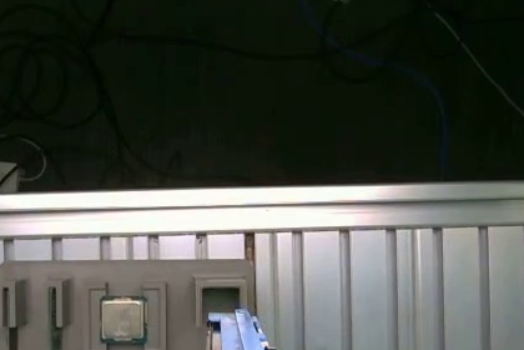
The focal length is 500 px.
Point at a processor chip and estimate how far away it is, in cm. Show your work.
Position in the image: (122, 313)
Endpoints: (123, 296), (123, 341)
Span in the image = 341 - 296 = 45 px
Physical span ≈ 3.6 cm
Depth = focal length · physical span / span in the image = 500 · 3.6 / 45 = 40.0 cm
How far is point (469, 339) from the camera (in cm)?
41.8
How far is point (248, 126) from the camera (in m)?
1.253
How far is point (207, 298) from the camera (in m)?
0.391
